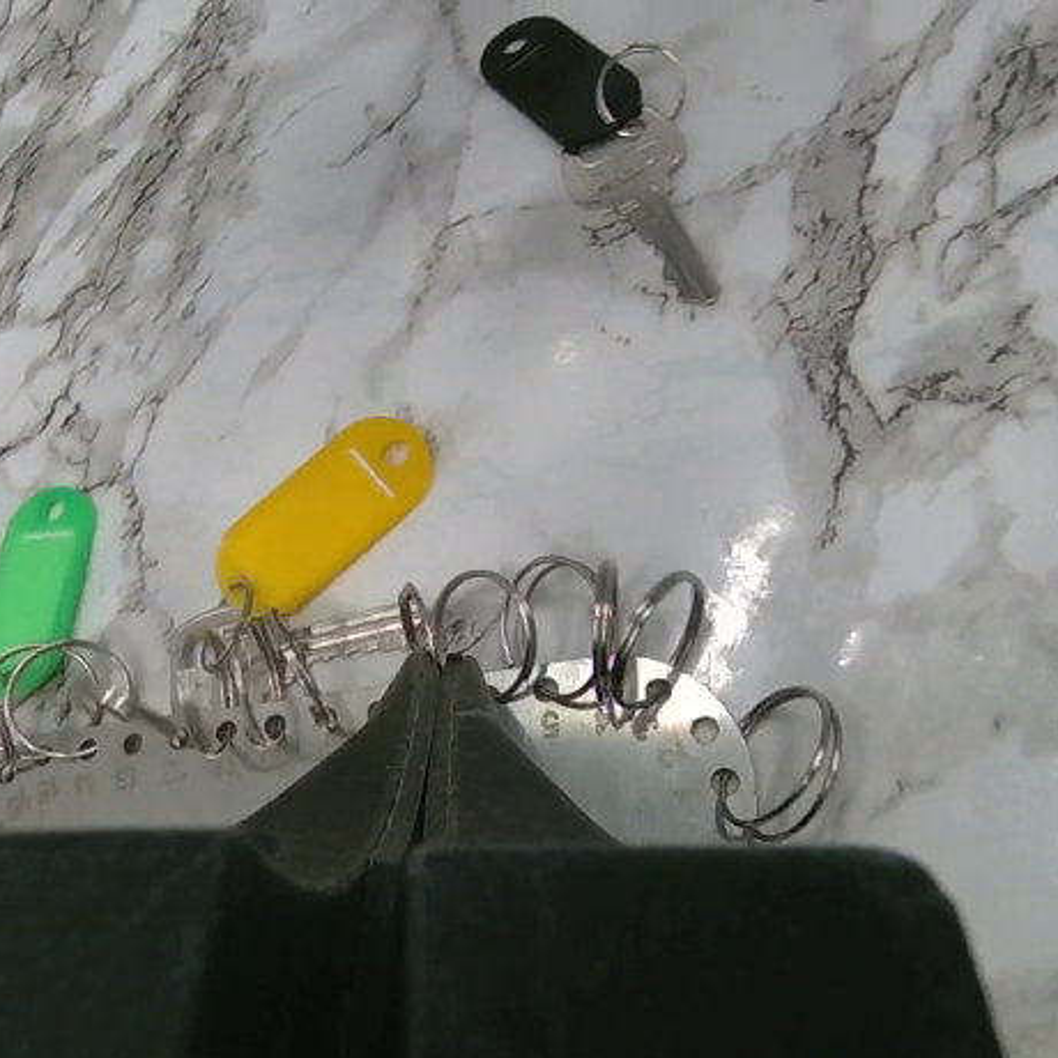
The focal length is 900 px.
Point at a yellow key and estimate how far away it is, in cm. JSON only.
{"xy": [311, 527], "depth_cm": 17.2}
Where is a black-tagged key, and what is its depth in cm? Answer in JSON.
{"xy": [541, 67], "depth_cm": 20.2}
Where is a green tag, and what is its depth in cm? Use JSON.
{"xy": [35, 587], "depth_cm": 18.9}
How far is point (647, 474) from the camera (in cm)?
16.1
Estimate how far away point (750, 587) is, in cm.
14.9
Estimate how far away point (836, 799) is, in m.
0.133
